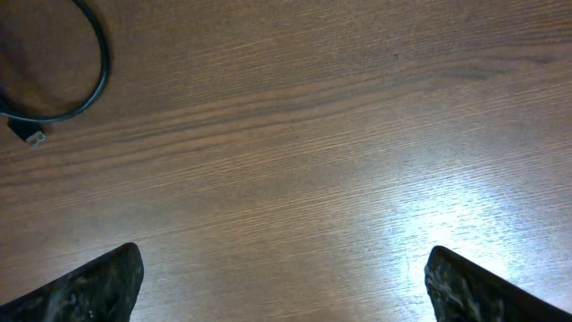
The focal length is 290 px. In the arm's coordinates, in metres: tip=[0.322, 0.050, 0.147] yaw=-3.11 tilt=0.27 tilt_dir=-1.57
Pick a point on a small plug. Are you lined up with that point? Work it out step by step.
Small plug: pixel (29, 130)
Where the gripper would land: (282, 170)
Gap right in the image ≈ -0.216 m
Gap up in the image ≈ 0.035 m
Image right, in the arm's axes = (cos(yaw), sin(yaw)) = (cos(-3.11), sin(-3.11)) = (-1.000, -0.032)
Image up, in the arm's axes = (-sin(yaw), cos(yaw)) = (0.032, -1.000)
Move = gap right × image right + gap up × image up = -0.216 × (-1.000, -0.032) + 0.035 × (0.032, -1.000) = (0.217, -0.028) m
New position = tip + move = (0.322, 0.050) + (0.217, -0.028) = (0.539, 0.022) m
Distance to move = √(0.217² + (-0.028)²) = 0.219 m
Lined up (within 0.02 m)? 0.219 ≥ 0.02, so no
